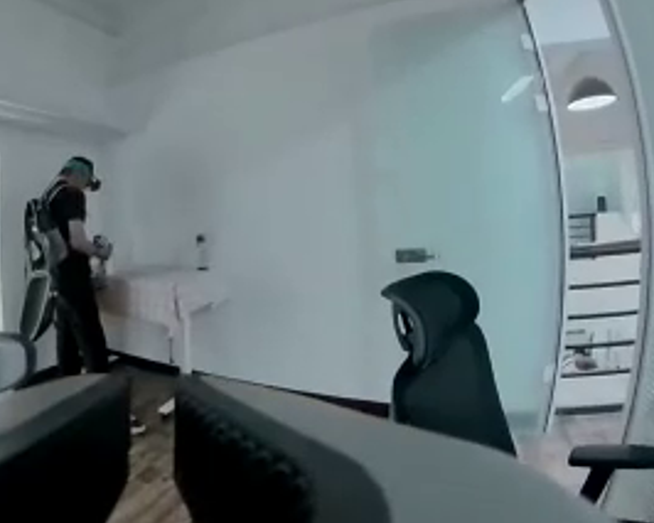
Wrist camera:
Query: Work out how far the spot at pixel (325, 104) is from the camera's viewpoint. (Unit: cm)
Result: 232.9 centimeters
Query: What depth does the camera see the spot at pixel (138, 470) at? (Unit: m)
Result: 1.675 meters
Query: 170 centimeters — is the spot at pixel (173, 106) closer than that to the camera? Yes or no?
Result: No
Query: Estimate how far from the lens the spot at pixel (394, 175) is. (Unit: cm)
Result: 228.5 centimeters
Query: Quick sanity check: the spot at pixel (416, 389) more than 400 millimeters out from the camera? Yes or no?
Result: Yes
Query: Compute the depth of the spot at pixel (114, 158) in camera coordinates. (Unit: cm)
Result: 276.8 centimeters
